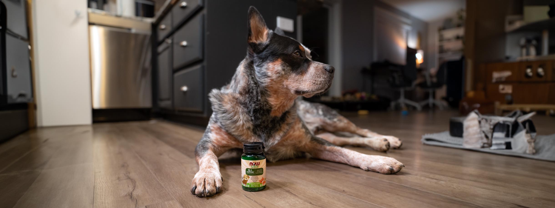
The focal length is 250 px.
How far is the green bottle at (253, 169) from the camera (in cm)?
83.4
